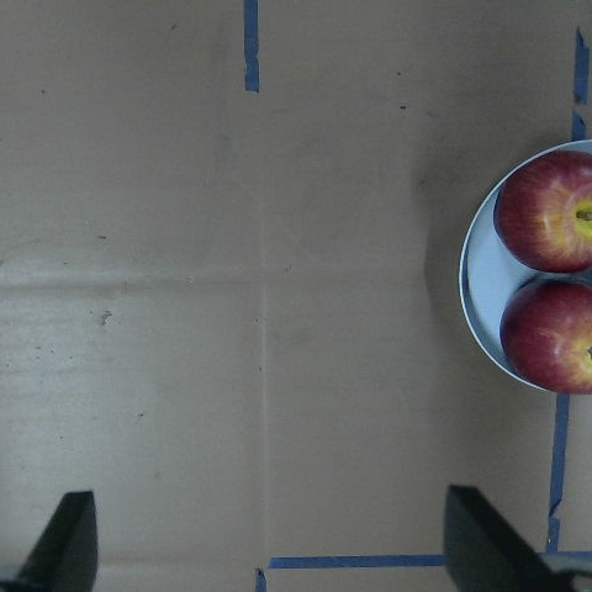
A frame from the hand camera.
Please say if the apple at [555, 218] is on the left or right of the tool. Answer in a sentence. The apple at [555, 218] is positioned to the gripper's right.
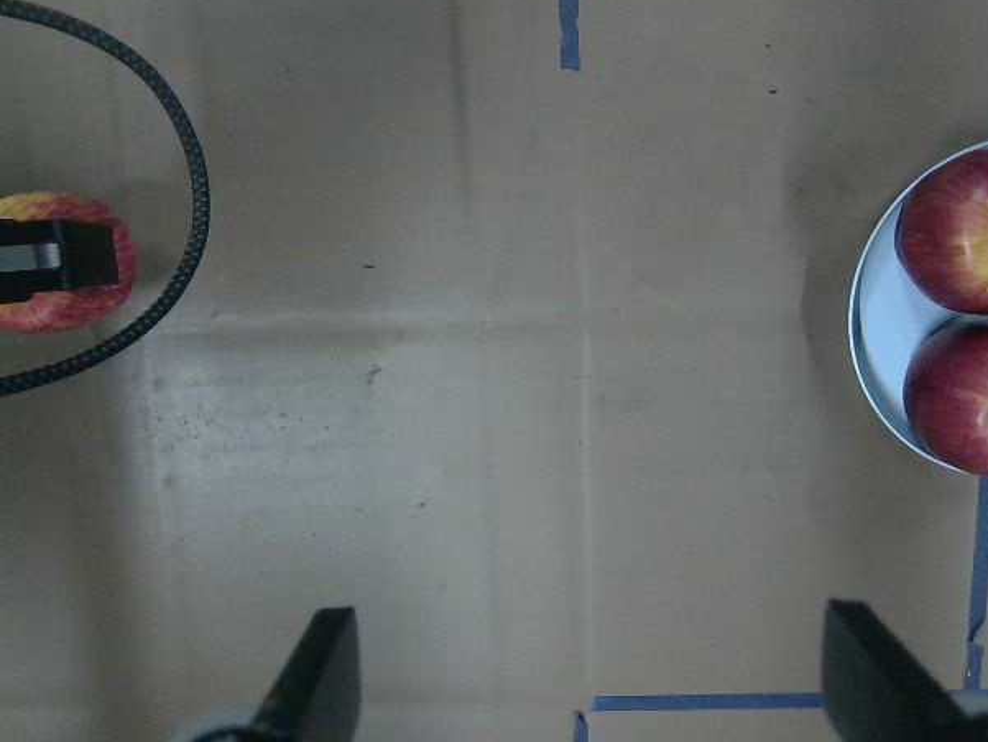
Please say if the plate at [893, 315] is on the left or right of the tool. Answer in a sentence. The plate at [893, 315] is positioned to the gripper's right.
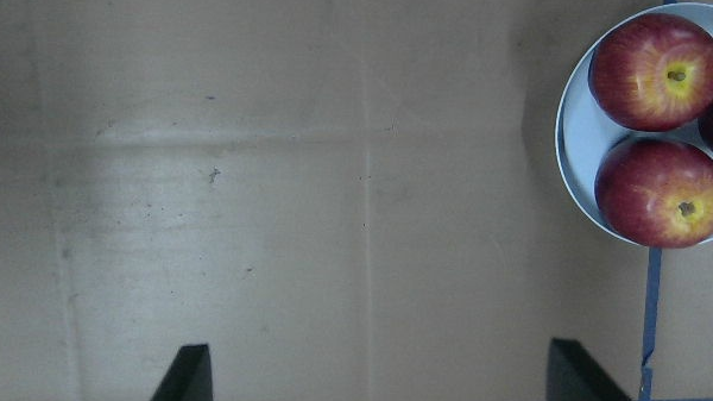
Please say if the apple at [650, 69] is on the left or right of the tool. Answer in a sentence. The apple at [650, 69] is positioned to the gripper's right.
